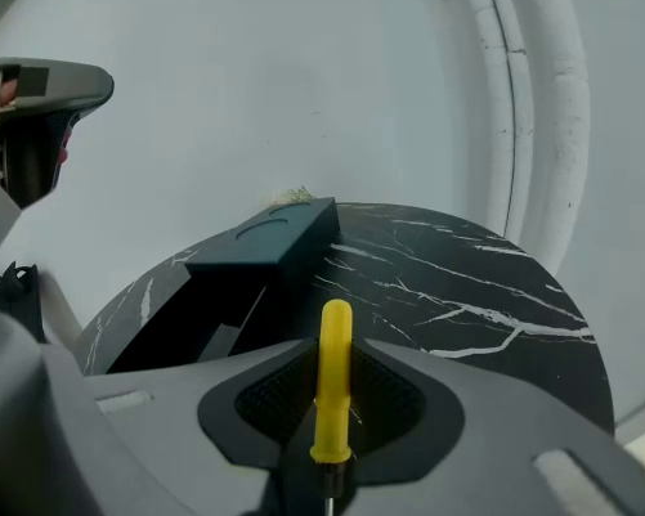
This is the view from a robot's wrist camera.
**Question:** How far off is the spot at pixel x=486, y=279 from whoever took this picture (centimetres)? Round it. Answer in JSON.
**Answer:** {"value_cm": 18}

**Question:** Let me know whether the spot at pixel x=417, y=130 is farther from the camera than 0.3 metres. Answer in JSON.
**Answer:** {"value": true}

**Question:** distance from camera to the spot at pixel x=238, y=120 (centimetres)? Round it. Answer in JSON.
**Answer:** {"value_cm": 46}

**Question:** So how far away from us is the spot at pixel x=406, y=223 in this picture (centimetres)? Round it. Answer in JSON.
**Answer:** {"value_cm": 35}

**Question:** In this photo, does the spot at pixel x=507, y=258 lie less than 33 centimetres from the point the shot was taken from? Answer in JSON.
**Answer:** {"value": true}

